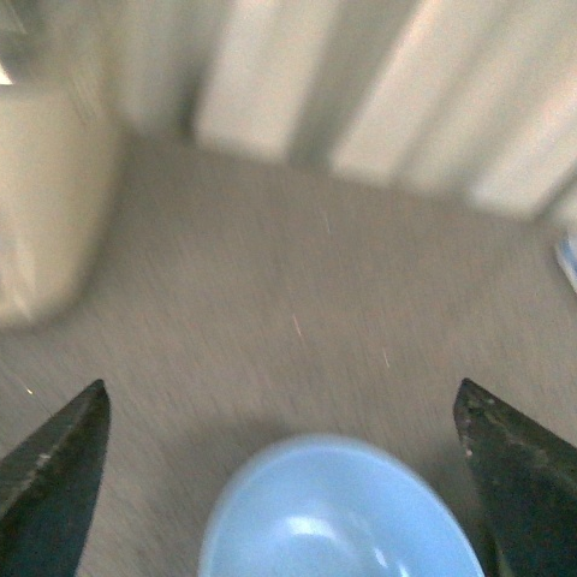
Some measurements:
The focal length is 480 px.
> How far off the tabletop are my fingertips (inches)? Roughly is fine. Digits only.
7
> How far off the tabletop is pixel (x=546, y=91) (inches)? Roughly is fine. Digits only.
4
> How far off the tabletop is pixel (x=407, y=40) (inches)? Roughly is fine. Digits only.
5
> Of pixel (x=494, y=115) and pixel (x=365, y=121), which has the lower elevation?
pixel (x=365, y=121)
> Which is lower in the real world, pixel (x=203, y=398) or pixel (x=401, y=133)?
pixel (x=203, y=398)
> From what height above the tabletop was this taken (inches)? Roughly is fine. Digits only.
10
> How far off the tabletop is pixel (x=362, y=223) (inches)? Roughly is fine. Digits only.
0
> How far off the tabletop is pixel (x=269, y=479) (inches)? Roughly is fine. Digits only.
1
